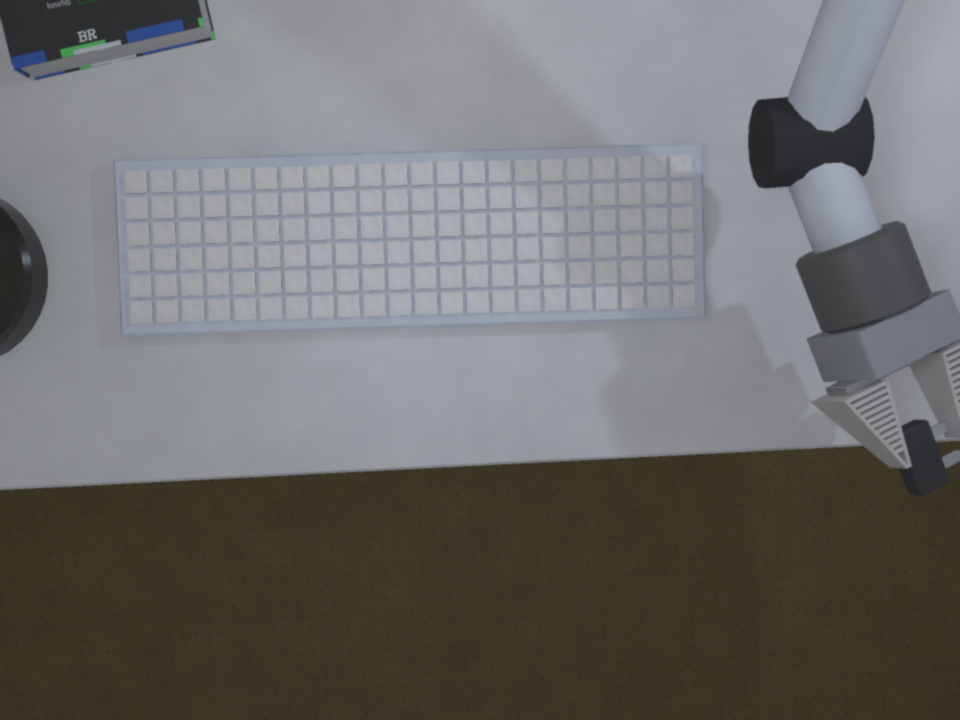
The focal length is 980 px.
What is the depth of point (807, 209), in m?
0.627
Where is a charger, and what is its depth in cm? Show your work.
Pixel: (926, 457)
Edge pixels: (928, 492), (931, 426)
Apparent size = sqrt((931 - 928)**2 + (492 - 426)**2) = 66 px
Actual size ~ 4.4 cm
Depth = focal length * actual size / apparent size = 980 * 4.4 / 66 = 65.3 cm
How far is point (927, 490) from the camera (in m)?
0.635
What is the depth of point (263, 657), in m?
1.559
